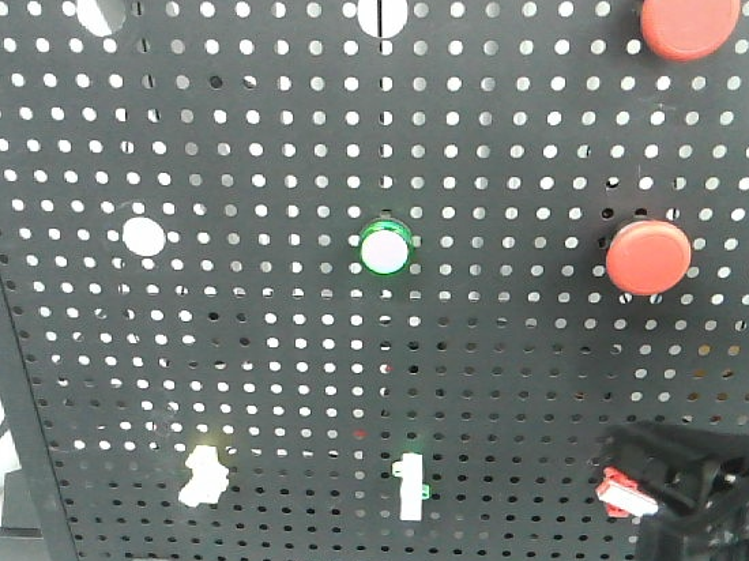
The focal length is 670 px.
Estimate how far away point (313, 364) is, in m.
0.381
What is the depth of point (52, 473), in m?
0.429
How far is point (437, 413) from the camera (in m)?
0.392
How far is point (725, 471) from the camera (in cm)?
29.0
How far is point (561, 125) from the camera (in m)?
0.317
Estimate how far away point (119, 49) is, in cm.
31.2
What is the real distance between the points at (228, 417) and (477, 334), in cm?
15.8
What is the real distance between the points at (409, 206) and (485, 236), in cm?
4.2
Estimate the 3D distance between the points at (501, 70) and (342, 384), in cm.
19.1
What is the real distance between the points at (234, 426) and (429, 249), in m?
0.164
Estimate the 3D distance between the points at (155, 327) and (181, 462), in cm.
9.7
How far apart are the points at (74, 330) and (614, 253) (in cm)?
29.7
